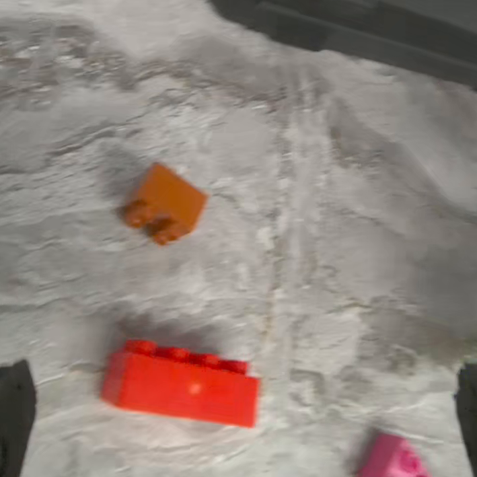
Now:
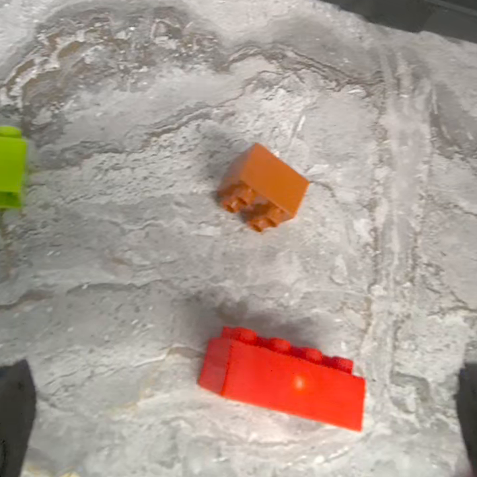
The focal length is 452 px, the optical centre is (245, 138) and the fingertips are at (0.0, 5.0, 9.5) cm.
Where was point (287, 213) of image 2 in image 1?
[187, 227]
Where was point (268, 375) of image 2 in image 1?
[168, 383]
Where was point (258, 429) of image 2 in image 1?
[160, 436]
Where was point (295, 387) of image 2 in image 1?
[191, 393]
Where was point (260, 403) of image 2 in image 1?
[161, 410]
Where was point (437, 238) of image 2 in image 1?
[334, 242]
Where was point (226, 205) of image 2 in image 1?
[130, 221]
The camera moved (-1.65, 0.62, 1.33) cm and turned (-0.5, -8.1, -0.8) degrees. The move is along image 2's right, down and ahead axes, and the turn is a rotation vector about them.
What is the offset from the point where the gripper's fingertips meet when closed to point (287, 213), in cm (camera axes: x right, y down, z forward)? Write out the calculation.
Match in image 1: (187, 227)
Lens distortion: small
Without the rotation = (187, 227) rotated by (0.5, 8.1, 0.8) degrees = (250, 222)
Disparity in x = 250 - 287 = -37 px
Pixels from centre = 250 - 245 = 5 px
Depth = (focal length · move right - pixels from centre · move ahead) / disparity = (452 · (-1.65) - 5 · 1.33) / (-37) = (-745.8 - 6.65) / (-37) = -752.45 / (-37) = 20.3 cm
Right of the camera ≈ 1.9 cm
Down from the camera ≈ 3.2 cm
From the fingertips = (right, down, depth) - fingertips = (1.9, 3.2, 20.3) - (0.0, 5.0, 9.5) = (1.9, -1.8, 10.8) cm
Between the fingers? no
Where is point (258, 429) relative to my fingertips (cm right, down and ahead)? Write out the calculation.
Match in image 1: (160, 436)
Lens distortion: small
Without the rotation = (160, 436) rotated by (0.5, 8.1, 0.8) degrees = (221, 425)
Disparity in x = 221 - 258 = -37 px
Pixels from centre = 221 - 245 = -24 px
Depth = (focal length · move right - pixels from centre · move ahead) / disparity = (452 · (-1.65) - (-24) · 1.33) / (-37) = (-745.8 - (-31.92)) / (-37) = -713.88 / (-37) = 19.3 cm
Right of the camera ≈ 0.6 cm
Down from the camera ≈ 11.7 cm
From the fingertips = (right, down, depth) - fingertips = (0.6, 11.7, 19.3) - (0.0, 5.0, 9.5) = (0.6, 6.7, 9.8) cm
Between the fingers? no
